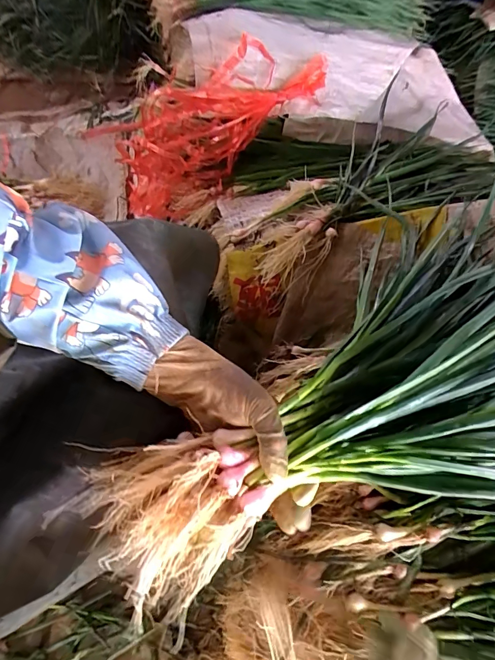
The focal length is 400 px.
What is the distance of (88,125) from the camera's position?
35.36 inches

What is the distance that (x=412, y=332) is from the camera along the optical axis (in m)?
0.359

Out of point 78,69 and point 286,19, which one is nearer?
point 286,19

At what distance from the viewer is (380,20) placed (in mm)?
878

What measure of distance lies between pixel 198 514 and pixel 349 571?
0.217 metres

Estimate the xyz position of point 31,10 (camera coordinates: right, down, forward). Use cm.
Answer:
(-51.7, -76.2, 94.9)

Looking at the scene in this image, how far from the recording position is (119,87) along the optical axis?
1055mm

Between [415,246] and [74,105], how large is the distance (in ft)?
2.898

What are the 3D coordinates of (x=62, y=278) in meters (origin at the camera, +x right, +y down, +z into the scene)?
(-0.142, -0.040, 0.306)

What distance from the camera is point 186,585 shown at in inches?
11.01

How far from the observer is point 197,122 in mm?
740

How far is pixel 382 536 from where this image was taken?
0.378 meters

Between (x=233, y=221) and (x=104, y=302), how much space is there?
1.191ft

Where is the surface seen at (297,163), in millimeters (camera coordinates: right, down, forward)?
(97, -323, 774)

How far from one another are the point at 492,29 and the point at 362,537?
139.5 centimetres

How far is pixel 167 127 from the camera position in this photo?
0.740m

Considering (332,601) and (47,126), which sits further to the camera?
(47,126)

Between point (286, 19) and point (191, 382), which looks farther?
point (286, 19)

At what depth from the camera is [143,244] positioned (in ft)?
1.286

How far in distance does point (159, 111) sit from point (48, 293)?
0.570 meters

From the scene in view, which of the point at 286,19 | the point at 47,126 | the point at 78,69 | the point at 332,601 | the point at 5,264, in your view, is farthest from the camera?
the point at 78,69

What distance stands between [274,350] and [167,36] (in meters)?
0.724

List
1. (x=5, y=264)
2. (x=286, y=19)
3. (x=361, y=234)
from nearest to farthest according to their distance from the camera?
(x=5, y=264) → (x=361, y=234) → (x=286, y=19)
